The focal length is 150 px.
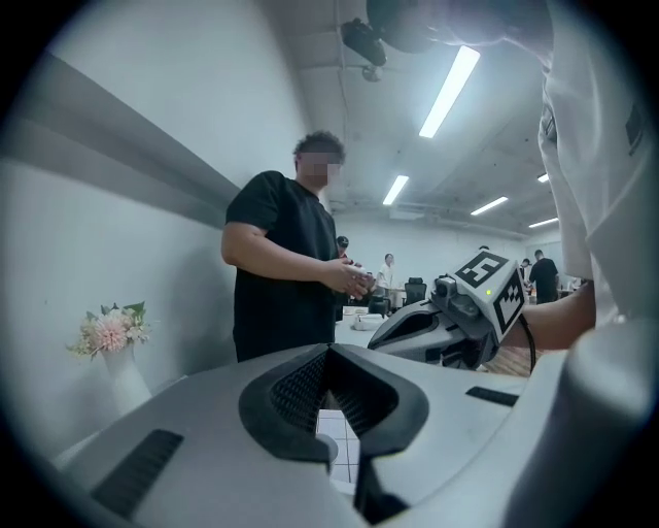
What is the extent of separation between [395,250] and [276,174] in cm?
391.0

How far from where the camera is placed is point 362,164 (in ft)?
8.205

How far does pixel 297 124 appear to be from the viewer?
115.7 cm

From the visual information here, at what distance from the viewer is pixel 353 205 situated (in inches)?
149.62

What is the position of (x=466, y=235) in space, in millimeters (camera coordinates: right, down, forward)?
(4056, -875, 3720)

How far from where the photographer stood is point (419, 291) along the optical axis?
3.137m

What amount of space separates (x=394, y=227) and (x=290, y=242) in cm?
405.9

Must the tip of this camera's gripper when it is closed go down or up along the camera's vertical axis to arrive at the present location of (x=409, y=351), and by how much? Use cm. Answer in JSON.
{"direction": "down", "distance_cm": 2.9}

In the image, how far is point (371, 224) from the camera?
4.041 m

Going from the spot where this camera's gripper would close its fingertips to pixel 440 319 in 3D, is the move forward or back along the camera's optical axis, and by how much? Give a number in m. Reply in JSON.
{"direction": "forward", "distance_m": 0.041}

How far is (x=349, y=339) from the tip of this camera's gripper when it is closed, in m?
0.913

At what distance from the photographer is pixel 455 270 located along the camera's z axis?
0.554ft

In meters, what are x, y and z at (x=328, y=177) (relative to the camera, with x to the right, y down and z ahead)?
(-0.005, -0.368, 0.607)

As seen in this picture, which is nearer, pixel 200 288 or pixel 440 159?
pixel 200 288

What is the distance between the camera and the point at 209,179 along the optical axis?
462 mm

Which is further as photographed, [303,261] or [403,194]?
[403,194]

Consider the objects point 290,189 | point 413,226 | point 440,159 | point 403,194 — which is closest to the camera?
point 290,189

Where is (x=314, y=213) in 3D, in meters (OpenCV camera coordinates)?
(-0.060, -0.196, 0.578)

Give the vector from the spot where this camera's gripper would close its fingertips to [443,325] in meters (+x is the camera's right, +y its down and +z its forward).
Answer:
(0.112, 0.011, 0.029)

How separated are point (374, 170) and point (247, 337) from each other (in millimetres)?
3195

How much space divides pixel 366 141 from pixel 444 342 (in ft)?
8.991

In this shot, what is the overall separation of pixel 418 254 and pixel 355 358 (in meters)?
4.434

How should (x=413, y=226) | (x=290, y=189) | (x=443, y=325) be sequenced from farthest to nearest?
(x=413, y=226), (x=290, y=189), (x=443, y=325)

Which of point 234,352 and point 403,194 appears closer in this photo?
point 234,352

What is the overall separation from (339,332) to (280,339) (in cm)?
63.5

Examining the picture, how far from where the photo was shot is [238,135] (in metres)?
0.498

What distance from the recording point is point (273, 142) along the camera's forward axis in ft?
2.646
